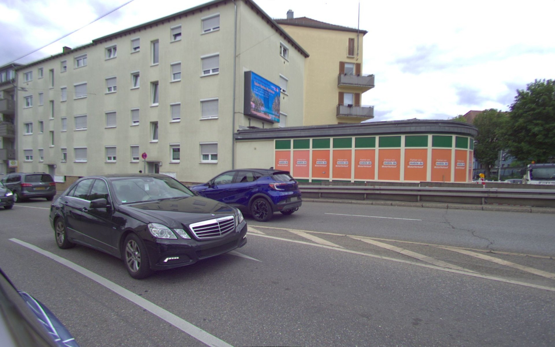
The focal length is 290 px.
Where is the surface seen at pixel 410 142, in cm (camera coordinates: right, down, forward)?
(650, -139, 1365)

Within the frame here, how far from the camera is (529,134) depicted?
35.3m

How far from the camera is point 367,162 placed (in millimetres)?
14539

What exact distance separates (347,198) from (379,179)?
7.58ft

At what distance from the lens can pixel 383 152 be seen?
1420 cm

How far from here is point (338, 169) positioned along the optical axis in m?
15.3

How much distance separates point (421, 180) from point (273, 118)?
11165 millimetres

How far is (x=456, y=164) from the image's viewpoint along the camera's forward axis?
13.6 meters

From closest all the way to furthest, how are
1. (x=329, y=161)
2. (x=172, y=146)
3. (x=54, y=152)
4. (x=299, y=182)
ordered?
1. (x=299, y=182)
2. (x=329, y=161)
3. (x=172, y=146)
4. (x=54, y=152)

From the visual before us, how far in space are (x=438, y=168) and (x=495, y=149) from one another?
41427 millimetres

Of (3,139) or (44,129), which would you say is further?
(3,139)

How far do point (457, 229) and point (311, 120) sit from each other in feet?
71.0

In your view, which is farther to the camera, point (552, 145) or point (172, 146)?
point (552, 145)

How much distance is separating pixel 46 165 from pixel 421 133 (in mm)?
34653

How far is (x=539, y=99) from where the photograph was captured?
1456 inches

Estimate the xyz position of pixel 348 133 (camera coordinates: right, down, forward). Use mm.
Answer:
(3879, -1931, 14819)

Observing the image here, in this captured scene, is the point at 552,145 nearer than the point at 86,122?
No

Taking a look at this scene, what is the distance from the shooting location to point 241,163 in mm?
18286

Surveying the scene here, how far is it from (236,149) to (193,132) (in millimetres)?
3786

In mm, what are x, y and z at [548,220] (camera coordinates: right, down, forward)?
(7664, 1297, 8031)

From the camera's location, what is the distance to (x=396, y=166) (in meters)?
14.1

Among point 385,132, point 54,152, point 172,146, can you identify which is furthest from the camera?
point 54,152

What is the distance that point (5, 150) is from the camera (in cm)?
3261
